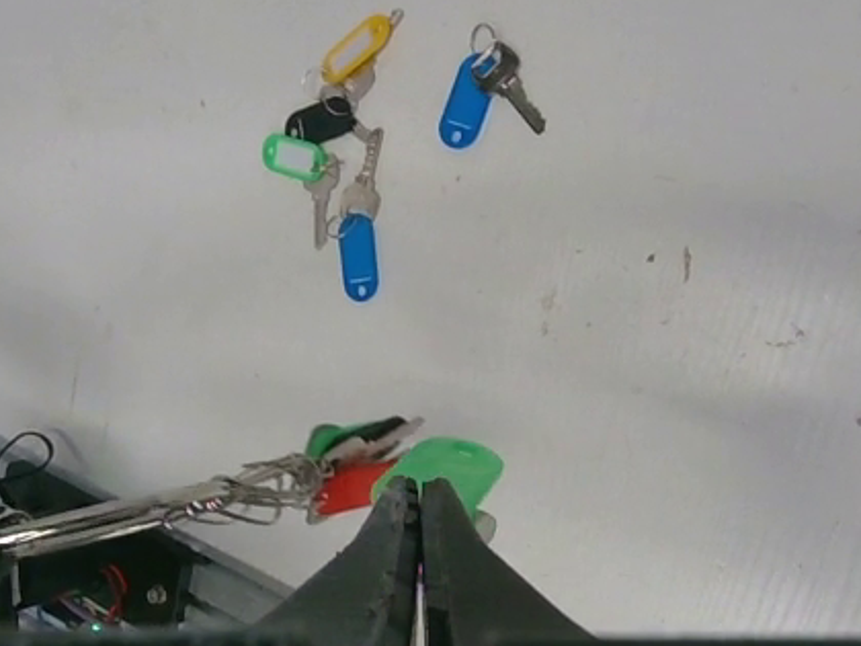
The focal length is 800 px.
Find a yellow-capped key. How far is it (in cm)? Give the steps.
Location: (355, 50)
Edge pixels: (324, 78), (401, 10)
Size in the image = √((401 − 324)² + (78 − 10)²) = 103 px
Actual size ≈ 5.6 cm
Depth = focal length × actual size ÷ size in the image = 800 × 5.6 ÷ 103 = 43.5 cm
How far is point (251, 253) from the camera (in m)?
0.488
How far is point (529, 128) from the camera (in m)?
0.393
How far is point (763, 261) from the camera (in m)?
0.342
